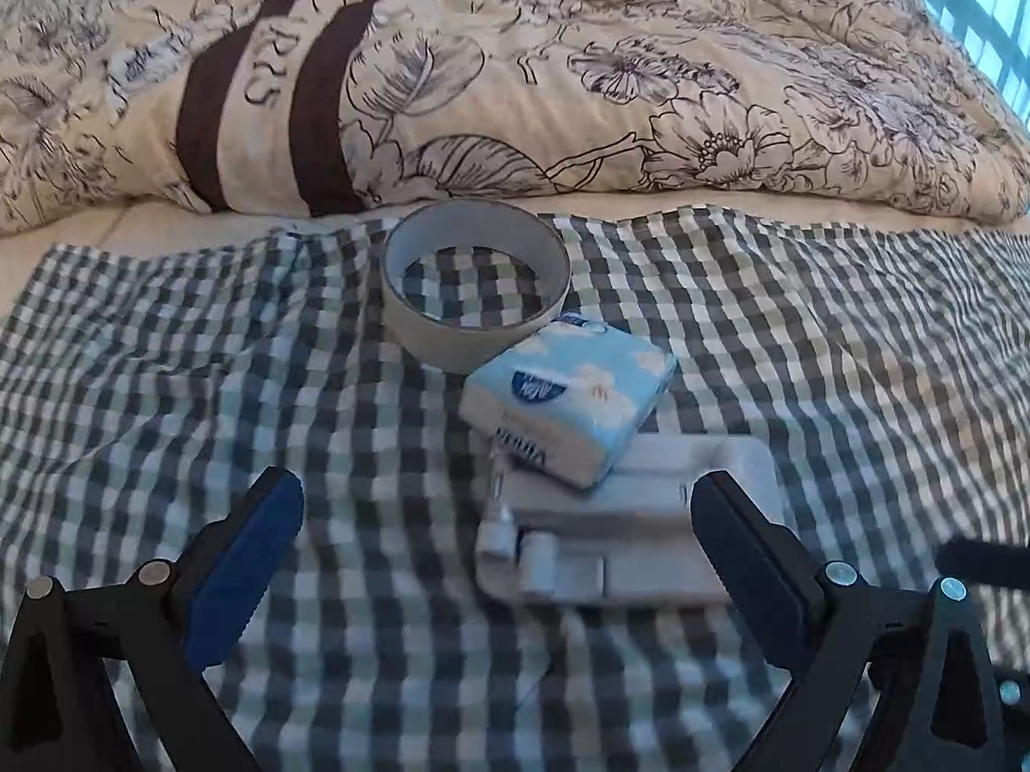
**Question:** Quick check: the tissue pack at 568,396 wider than 0.02 m?
**Answer:** Yes.

**Question:** Could you estimate how far the tissue pack at 568,396 is from the camera?
**Answer:** Close to 0.141 m.

